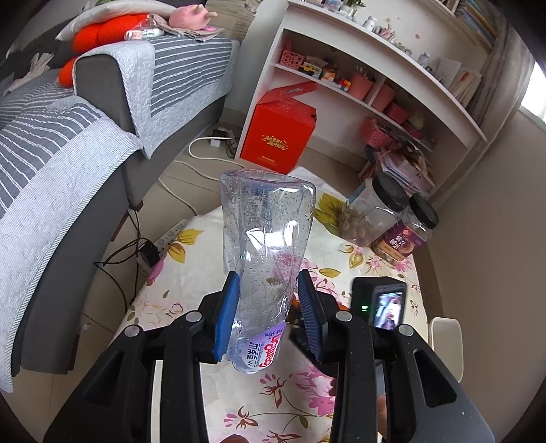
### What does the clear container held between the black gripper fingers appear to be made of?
Clear plastic

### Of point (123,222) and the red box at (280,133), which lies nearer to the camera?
point (123,222)

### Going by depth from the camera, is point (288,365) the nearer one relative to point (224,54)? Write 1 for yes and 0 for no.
1

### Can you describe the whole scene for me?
A black gripper with blue-tipped fingers holds a clear plastic container over a table covered in a floral cloth, where two dark-lidded jars also stand. To the left is a dark grey sofa with striped covers and some soft items on top. Behind the table, a red box sits near white shelving filled with assorted small items.

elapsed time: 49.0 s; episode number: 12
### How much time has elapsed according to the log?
The elapsed time is 49.0 s.

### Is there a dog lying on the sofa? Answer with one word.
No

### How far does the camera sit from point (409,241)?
around 0.403 m

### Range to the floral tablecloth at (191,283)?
around 0.301 m

